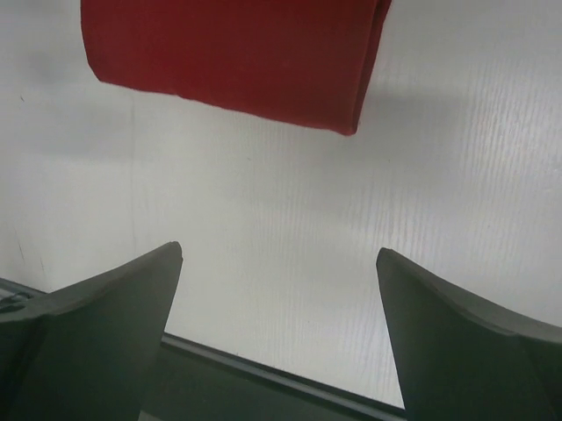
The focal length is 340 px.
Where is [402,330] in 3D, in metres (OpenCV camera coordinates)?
(0.039, 0.038, 0.114)

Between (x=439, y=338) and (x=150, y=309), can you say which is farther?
(x=150, y=309)

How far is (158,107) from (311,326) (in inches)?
10.32

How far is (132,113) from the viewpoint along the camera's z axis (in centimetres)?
33.8

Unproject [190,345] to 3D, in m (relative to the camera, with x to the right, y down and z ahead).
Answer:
(-0.116, 0.153, 0.409)

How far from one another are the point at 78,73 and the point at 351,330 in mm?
380

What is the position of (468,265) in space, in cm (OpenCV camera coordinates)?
(14.5, 3.7, 27.0)

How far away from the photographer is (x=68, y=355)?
72 millimetres

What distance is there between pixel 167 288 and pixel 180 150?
232mm

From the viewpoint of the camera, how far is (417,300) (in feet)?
0.34

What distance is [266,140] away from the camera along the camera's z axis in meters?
0.30

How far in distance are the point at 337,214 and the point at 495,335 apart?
0.748ft

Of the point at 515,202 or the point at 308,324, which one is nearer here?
the point at 515,202

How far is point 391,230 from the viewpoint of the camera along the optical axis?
0.28 m

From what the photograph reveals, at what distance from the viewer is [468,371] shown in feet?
0.25

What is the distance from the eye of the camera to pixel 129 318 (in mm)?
98

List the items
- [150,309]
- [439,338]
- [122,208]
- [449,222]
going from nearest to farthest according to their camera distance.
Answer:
1. [439,338]
2. [150,309]
3. [449,222]
4. [122,208]

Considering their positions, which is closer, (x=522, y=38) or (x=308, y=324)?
(x=522, y=38)

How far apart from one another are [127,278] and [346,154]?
215mm

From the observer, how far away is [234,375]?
39.7 centimetres

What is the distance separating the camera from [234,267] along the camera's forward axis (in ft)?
1.15

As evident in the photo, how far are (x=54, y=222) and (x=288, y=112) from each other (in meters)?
0.35

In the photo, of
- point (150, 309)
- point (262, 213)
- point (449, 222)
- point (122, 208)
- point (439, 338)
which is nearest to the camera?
point (439, 338)
